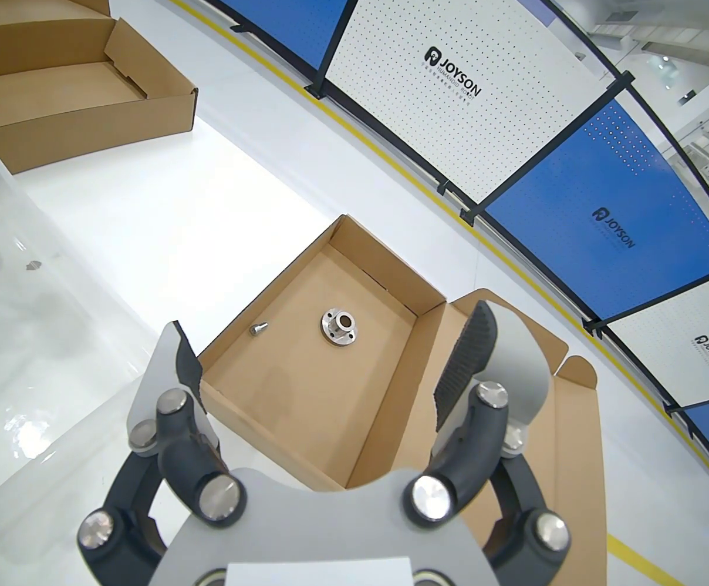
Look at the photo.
> please estimate depth for the small pin seen at (257, 328)
Use millimeters.
about 328 mm
> How far off is the surface at (205, 2) from the small pin seen at (257, 328)? Use millimeters.
about 2467 mm
> Report the depth value at the flanged bushing seen at (338, 323). Use millimeters.
about 372 mm
> Find the distance between the surface at (173, 529) and the camera. Use millimeters.
about 226 mm
> Need the closer of the surface at (205, 2) and the surface at (435, 576) to the camera.
the surface at (435, 576)
> How far does the camera sit from the surface at (614, 498)? Use millimeters.
about 1361 mm
